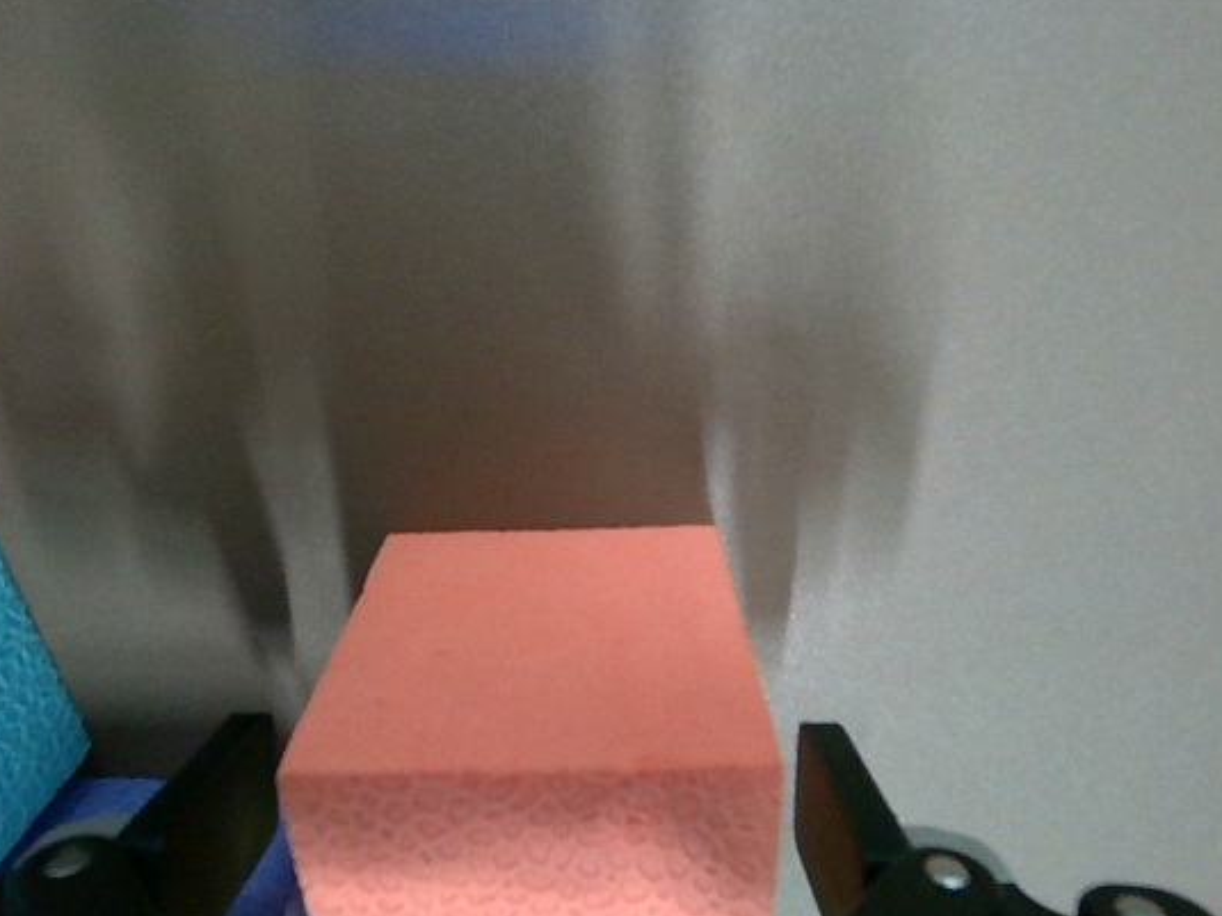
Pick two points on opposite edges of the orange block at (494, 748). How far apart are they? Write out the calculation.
Actual size: about 5.8 cm
Edge pixels: (288, 748), (777, 748)
Size in pixels = 777 - 288 = 489 px
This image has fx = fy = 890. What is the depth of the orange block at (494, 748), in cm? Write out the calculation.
Depth = focal length * actual size / size in pixels = 890 * 5.8 / 489 = 10.6 cm
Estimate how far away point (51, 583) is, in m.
0.164
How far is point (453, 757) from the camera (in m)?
0.103
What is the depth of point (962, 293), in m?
0.141
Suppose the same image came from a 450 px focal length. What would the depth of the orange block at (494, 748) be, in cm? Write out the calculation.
Depth = focal length * actual size / size in pixels = 450 * 5.8 / 489 = 5.3 cm
